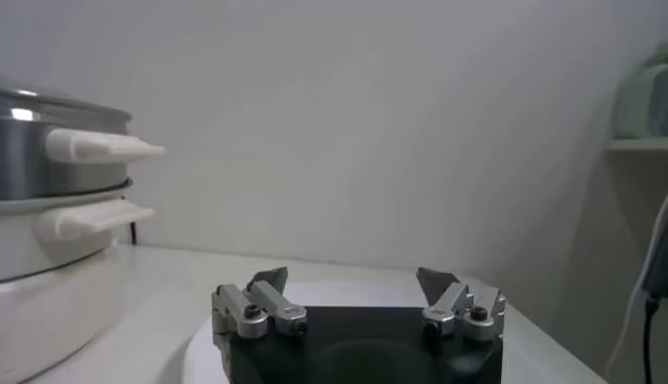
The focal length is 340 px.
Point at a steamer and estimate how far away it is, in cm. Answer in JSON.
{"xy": [52, 158], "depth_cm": 25.0}
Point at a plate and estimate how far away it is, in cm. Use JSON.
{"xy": [344, 292], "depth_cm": 46.4}
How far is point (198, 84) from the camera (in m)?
0.59
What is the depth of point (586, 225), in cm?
64.6
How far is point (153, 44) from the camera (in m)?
0.58
